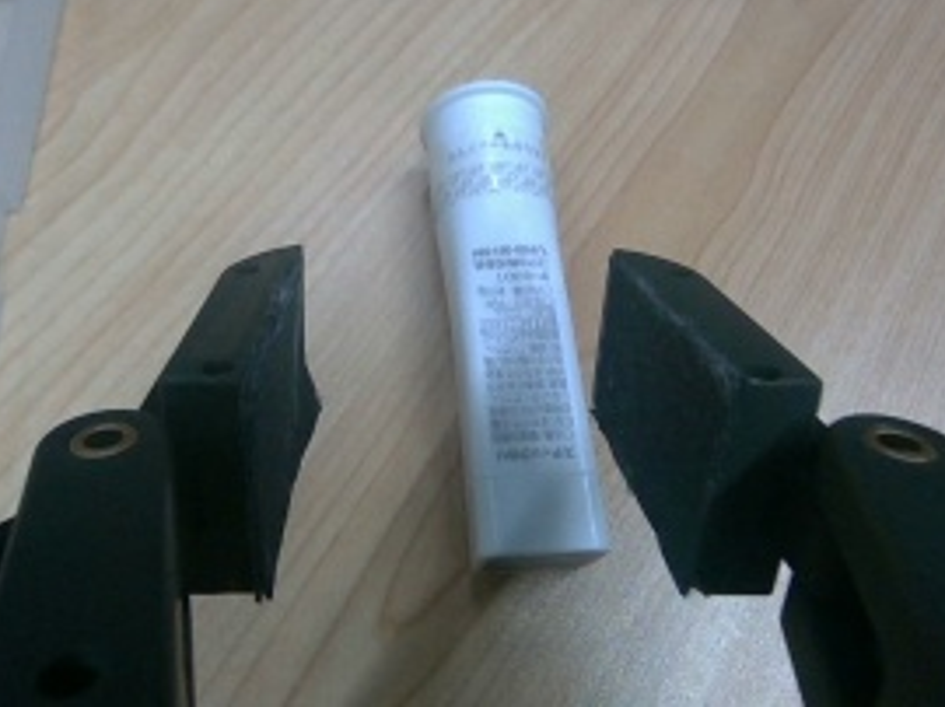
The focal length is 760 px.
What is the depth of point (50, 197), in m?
0.17
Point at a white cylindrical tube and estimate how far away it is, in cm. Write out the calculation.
Pixel: (537, 516)
Edges: (452, 331), (567, 317)
Apparent span = sqrt((567 - 452)^2 + (331 - 317)^2) = 116 px
Real span ≈ 1.9 cm
Depth = focal length * real span / apparent span = 760 * 1.9 / 116 = 12.4 cm
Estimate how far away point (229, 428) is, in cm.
7.5
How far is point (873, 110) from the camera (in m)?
0.18
